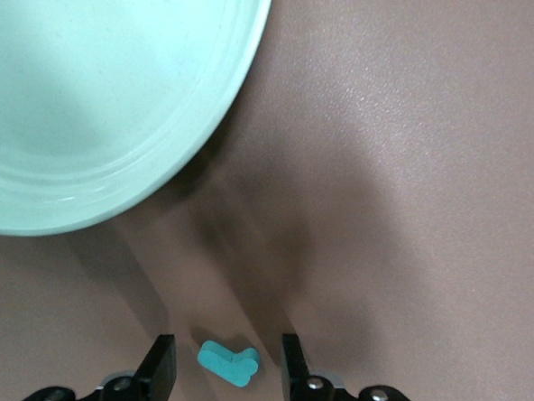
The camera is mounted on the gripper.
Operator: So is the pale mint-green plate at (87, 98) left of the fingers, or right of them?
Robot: left
